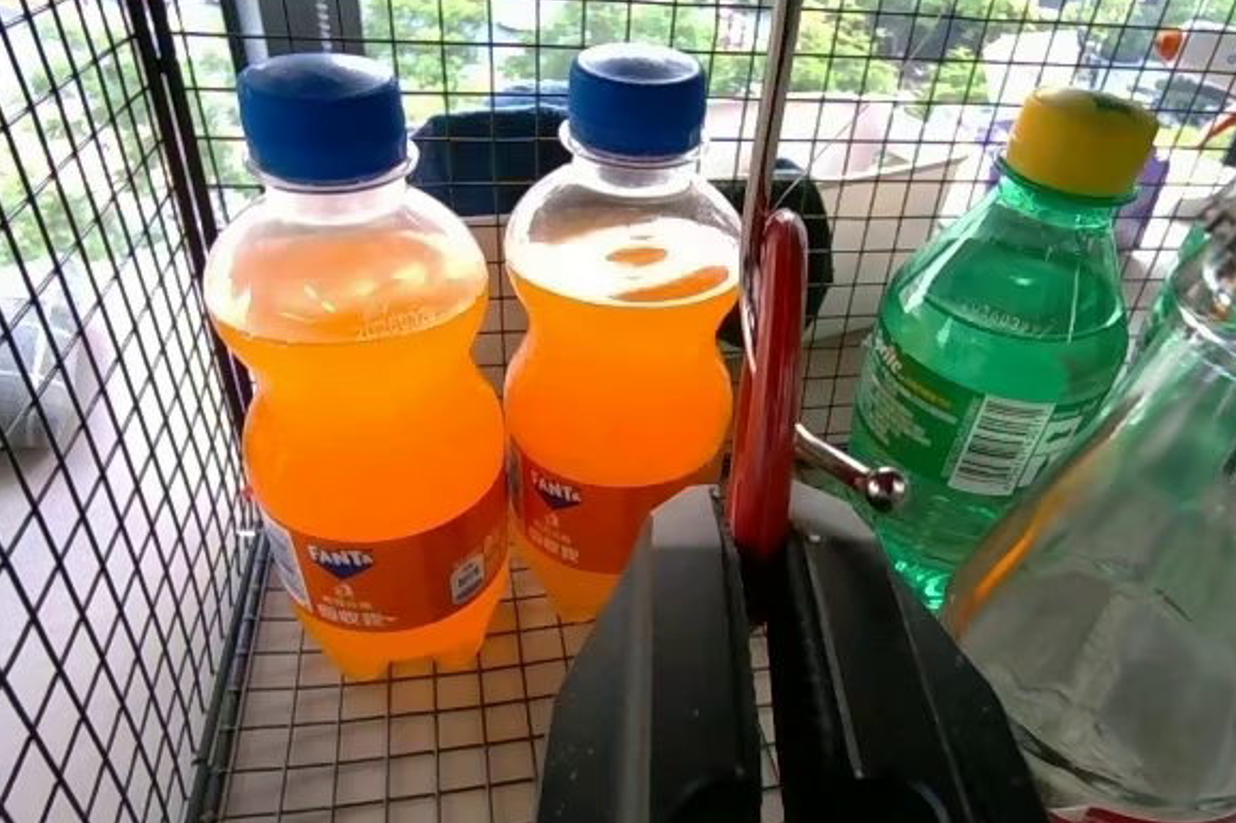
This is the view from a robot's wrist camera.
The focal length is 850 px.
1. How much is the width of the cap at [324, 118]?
3.0cm
